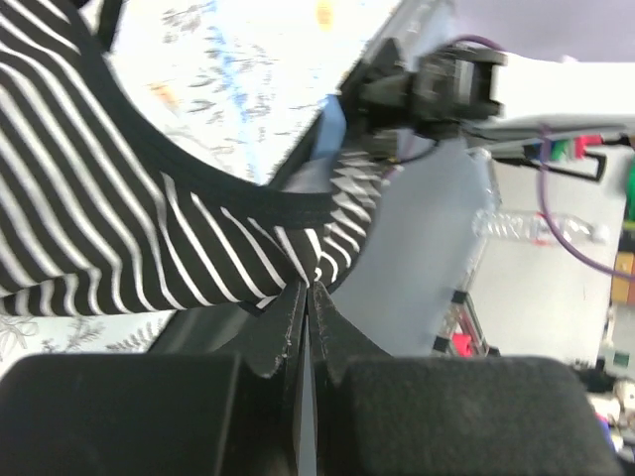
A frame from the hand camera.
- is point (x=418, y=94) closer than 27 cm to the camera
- no
